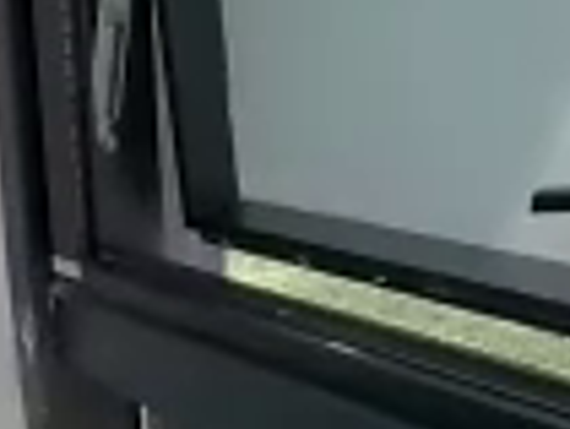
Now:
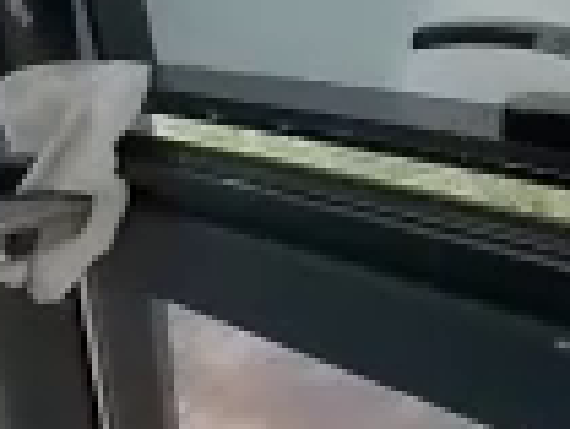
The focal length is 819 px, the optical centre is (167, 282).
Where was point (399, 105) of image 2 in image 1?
[508, 268]
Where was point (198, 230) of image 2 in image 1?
[288, 390]
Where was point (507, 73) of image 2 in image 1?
out of view
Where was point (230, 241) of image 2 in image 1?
[325, 405]
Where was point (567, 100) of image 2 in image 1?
out of view
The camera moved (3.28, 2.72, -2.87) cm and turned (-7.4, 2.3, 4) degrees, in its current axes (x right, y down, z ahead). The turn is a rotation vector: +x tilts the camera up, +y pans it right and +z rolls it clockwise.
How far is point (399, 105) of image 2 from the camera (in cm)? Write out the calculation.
Same point in image 1: (508, 268)
Lens distortion: too large to triangulate
Depth ≈ 48.1 cm
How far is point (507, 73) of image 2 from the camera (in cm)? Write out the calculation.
Same point in image 1: out of view, so can't triangulate
Depth ≈ 43.2 cm
